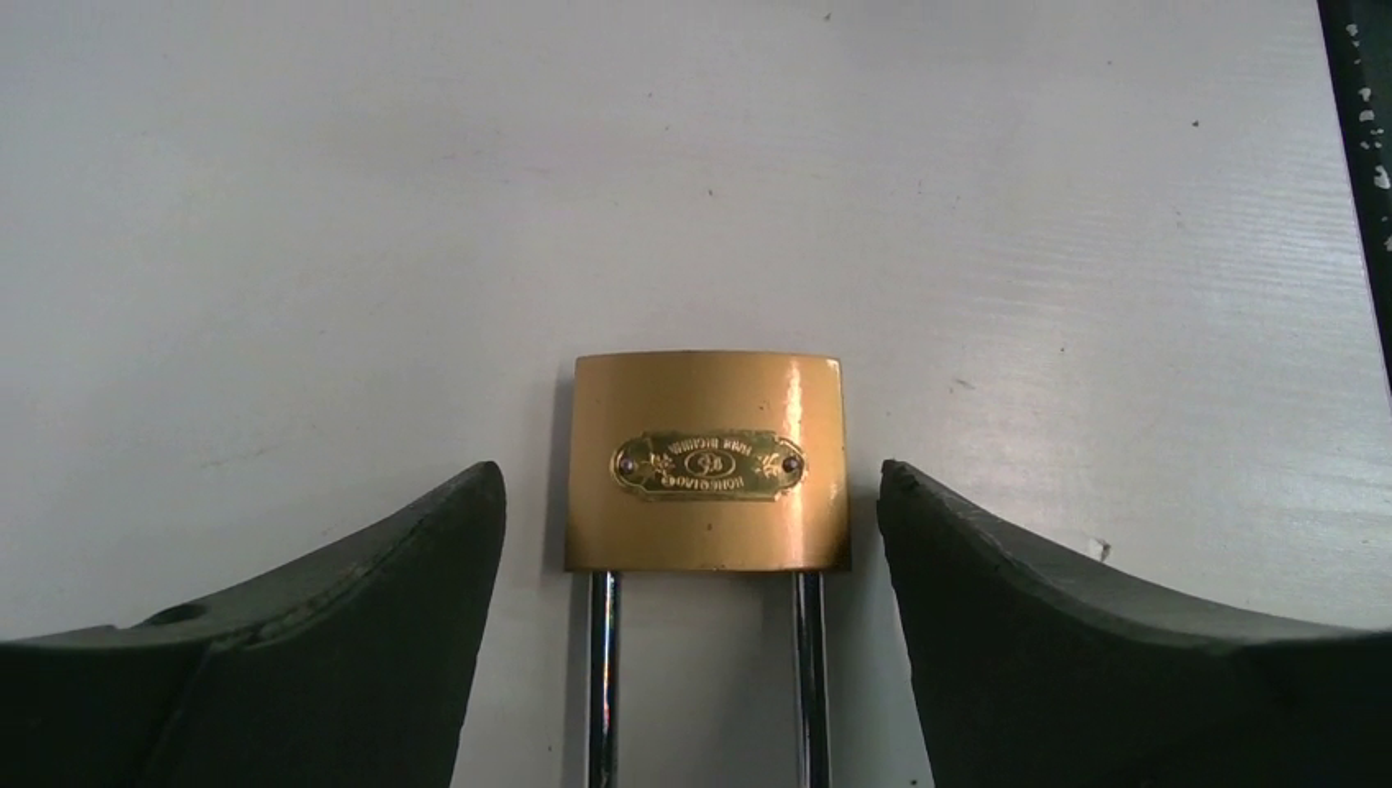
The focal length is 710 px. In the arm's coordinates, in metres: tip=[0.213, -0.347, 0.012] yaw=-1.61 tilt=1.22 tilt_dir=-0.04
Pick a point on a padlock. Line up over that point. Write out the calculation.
Padlock: at (708, 427)
Where the gripper would land: (692, 480)
Error right in the picture ≈ 0.004 m
Error up in the picture ≈ 0.008 m
Picture right, in the arm's axes = (cos(yaw), sin(yaw)) = (cos(-1.61), sin(-1.61)) = (-0.039, -0.999)
Picture up, in the arm's axes = (-sin(yaw), cos(yaw)) = (0.999, -0.039)
Move = error right × picture right + error up × picture up = 0.004 × (-0.039, -0.999) + 0.008 × (0.999, -0.039) = (0.008, -0.004) m
Goal = tip + move = (0.213, -0.347) + (0.008, -0.004) = (0.221, -0.351) m
Distance to move = √(0.008² + (-0.004)²) = 0.009 m
Lined up to begin with (within 0.02 m)? 0.009 < 0.02, so yes
